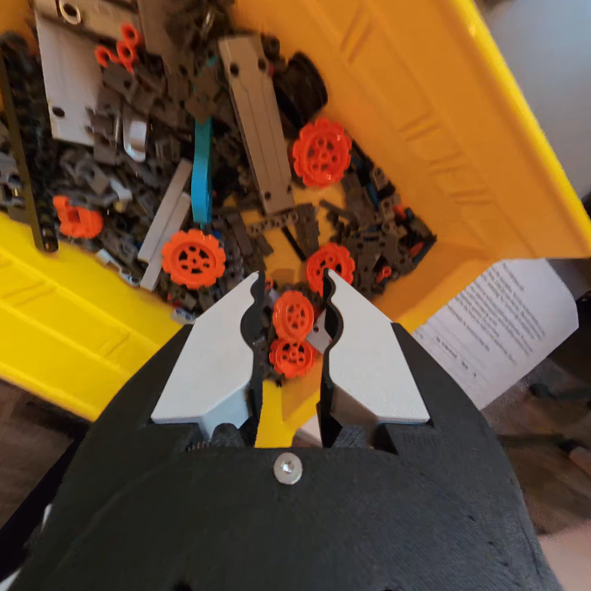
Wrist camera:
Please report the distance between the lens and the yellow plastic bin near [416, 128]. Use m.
It's 0.121 m away.
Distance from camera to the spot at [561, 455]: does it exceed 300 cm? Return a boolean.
false
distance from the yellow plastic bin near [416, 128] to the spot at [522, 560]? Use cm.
Best guess: 15.1 cm.
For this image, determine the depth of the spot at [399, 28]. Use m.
0.090 m, roughly.
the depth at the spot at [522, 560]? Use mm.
Approximately 42 mm.
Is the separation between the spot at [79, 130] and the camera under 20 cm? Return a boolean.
true
